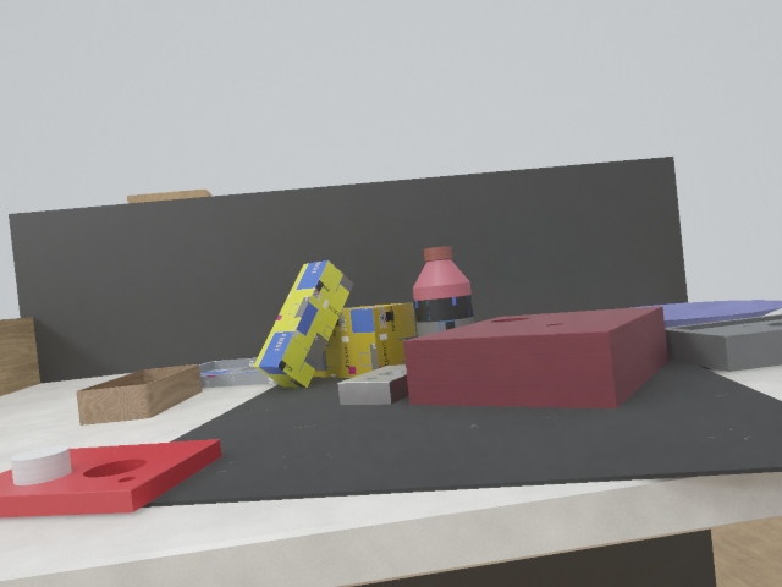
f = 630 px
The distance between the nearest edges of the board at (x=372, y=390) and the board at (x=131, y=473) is 0.154 m.
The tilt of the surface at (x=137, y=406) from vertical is 0°.
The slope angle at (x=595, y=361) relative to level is 90°.
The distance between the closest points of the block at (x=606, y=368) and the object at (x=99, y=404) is 0.256 m.
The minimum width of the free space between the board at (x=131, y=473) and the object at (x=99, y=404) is 0.162 m.
